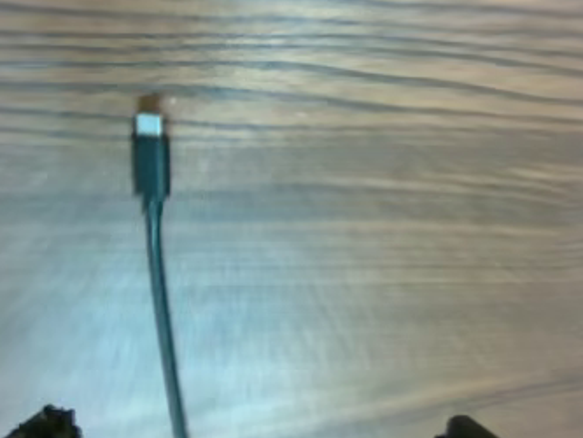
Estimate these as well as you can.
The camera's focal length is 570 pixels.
The surface at 95,242 is how far from the camera in inches?
approx. 7.5 inches

The surface at 13,46 is how far from the camera in inches?
approx. 6.4 inches

The surface at 90,232 is how far from the camera in inches?
approx. 7.4 inches

The surface at 32,114 is how far from the camera in inches?
approx. 6.7 inches

The surface at 407,20 is how far from the camera in inches?
approx. 7.2 inches

The surface at 195,98 is how far from the camera in inches?
approx. 7.1 inches

What's the range from the camera to the surface at 489,134 in inches?
approx. 8.1 inches

Could you work out the distance between the surface at 195,98 and the surface at 32,114 in inches?
approx. 2.0 inches

